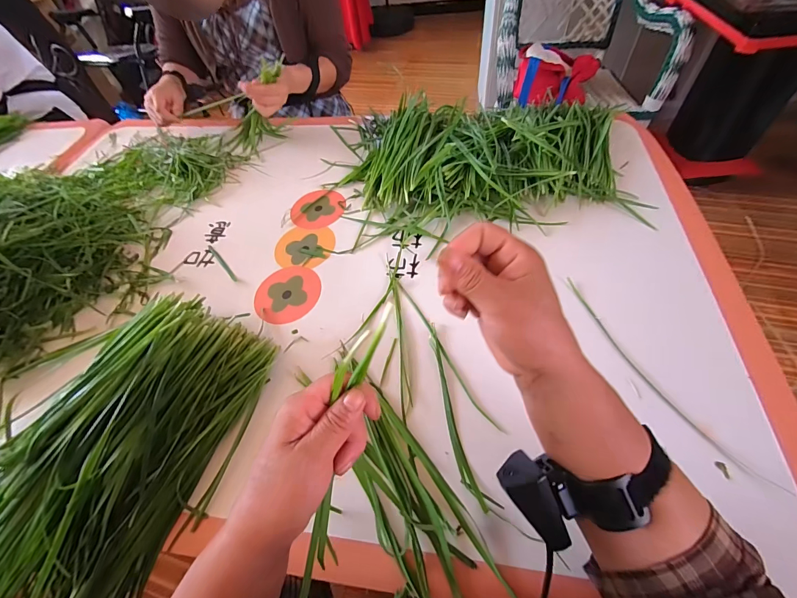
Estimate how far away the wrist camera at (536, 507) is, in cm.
26.0
